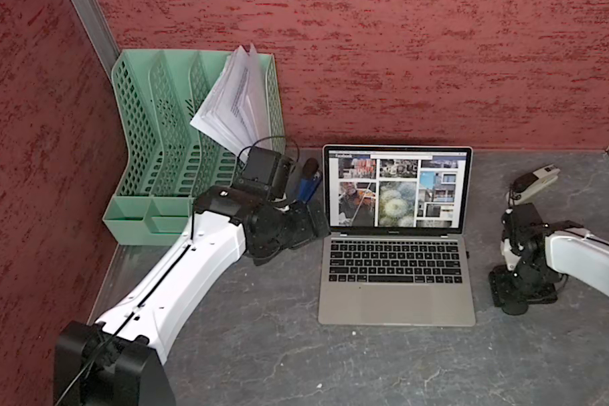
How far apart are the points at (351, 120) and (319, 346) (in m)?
0.551
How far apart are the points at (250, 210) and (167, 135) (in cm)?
62.0
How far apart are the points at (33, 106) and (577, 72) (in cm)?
108.1
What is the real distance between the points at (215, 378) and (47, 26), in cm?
69.2
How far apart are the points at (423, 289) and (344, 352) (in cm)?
20.1
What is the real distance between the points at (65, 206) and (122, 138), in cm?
22.3
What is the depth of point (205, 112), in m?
0.915
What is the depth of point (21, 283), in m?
0.788
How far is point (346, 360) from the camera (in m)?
0.893
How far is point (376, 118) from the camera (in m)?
1.194
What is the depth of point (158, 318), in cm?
46.4
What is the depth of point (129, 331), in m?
0.449
